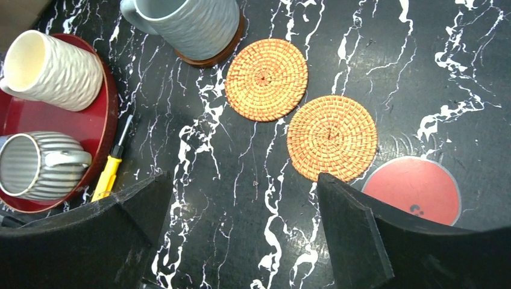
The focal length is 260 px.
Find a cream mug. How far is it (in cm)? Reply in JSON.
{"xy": [52, 70], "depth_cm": 35.8}
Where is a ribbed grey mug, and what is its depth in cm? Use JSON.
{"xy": [45, 161], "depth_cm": 33.7}
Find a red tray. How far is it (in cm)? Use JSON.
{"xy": [89, 124], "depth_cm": 42.2}
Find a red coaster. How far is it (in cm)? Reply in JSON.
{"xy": [412, 183], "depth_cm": 26.0}
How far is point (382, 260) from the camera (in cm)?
7.4
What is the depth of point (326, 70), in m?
0.31
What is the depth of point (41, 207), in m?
0.41
